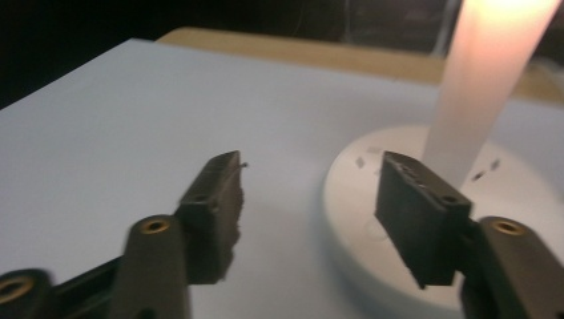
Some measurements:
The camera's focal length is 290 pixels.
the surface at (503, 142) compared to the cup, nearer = Cup not found
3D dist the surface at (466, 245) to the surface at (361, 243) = 7.4 centimetres
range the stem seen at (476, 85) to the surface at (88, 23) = 62.1 centimetres
